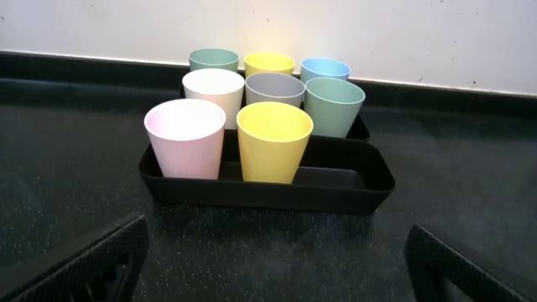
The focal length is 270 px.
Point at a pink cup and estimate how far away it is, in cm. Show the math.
Pixel: (183, 122)
Edges: (182, 177), (186, 99)
Span in pixels = √((186 - 182)² + (177 - 99)²) = 78 px
Actual span ≈ 8.4 cm
Depth = focal length · actual span / span in pixels = 270 · 8.4 / 78 = 29.1 cm
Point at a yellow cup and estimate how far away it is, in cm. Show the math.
Pixel: (274, 125)
Edges: (271, 182), (275, 102)
Span in pixels = √((275 - 271)² + (182 - 102)²) = 80 px
Actual span ≈ 8.7 cm
Depth = focal length · actual span / span in pixels = 270 · 8.7 / 80 = 29.4 cm
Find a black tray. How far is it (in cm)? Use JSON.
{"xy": [347, 170], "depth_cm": 35.5}
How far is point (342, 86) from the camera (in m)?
0.369
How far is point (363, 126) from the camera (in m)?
0.381
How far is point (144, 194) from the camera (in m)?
0.298
